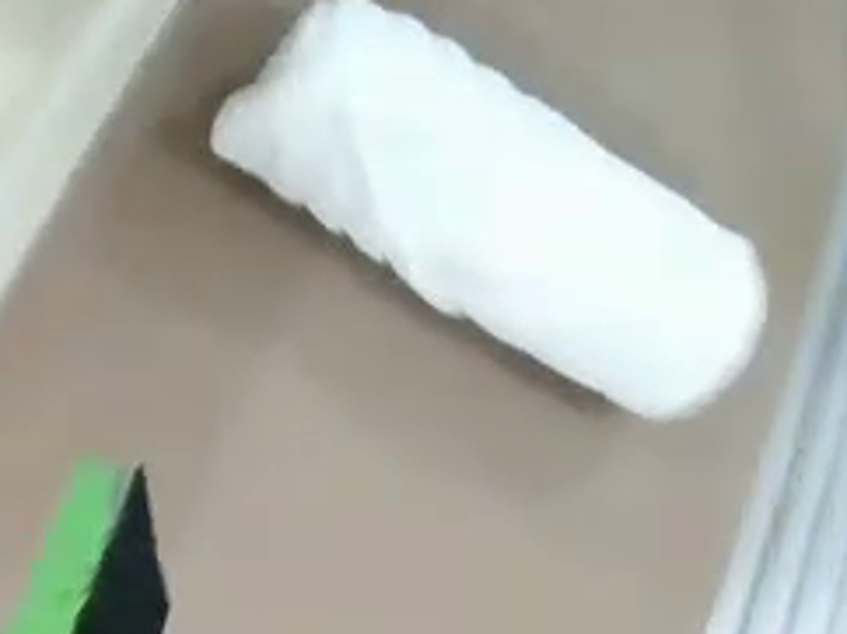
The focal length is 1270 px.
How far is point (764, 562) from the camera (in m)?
0.68
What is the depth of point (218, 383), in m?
0.44
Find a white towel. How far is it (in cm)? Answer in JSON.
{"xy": [530, 232], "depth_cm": 44.6}
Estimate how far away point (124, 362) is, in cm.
42.7
